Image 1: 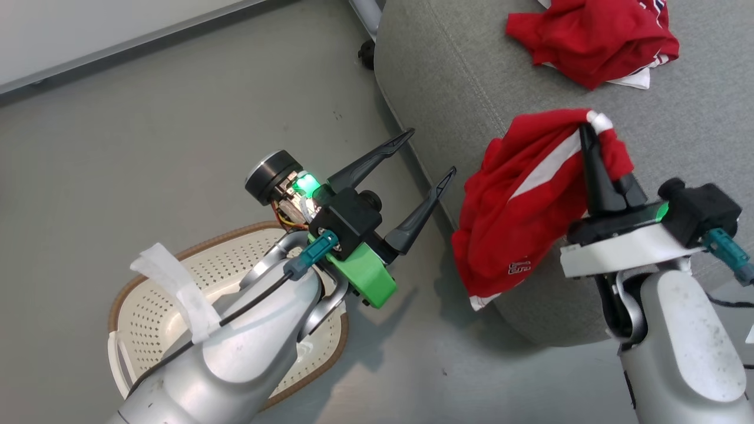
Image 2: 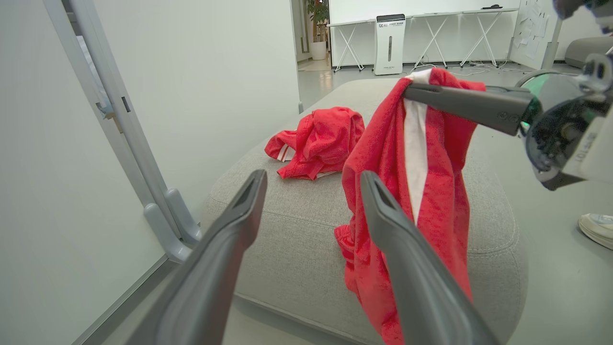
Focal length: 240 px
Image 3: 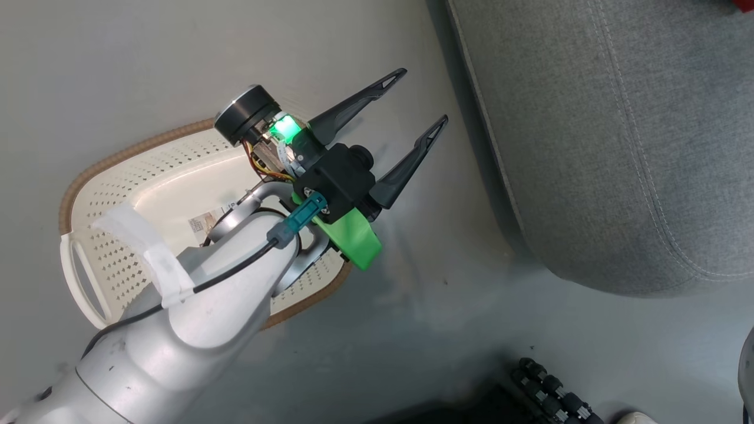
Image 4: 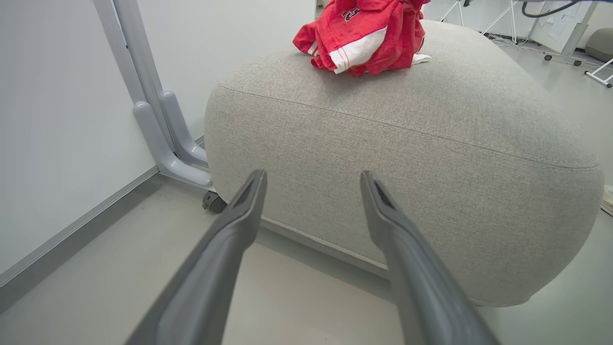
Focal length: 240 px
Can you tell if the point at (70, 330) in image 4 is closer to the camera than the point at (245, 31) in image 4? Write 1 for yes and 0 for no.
1

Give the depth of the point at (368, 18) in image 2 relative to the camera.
Close to 119.5 inches.

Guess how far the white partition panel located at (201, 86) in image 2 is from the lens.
26.9 inches.

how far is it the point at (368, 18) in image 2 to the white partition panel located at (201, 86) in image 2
Straight line: 122.4 inches.

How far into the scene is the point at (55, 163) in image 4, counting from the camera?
Maybe 14.5 inches.

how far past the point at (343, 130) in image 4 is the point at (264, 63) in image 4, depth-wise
Something like 3.2 inches.

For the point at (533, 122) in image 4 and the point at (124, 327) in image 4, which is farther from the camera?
The more distant is the point at (124, 327) in image 4.

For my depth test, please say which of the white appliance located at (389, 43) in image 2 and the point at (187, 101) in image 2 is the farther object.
Probably the white appliance located at (389, 43) in image 2.

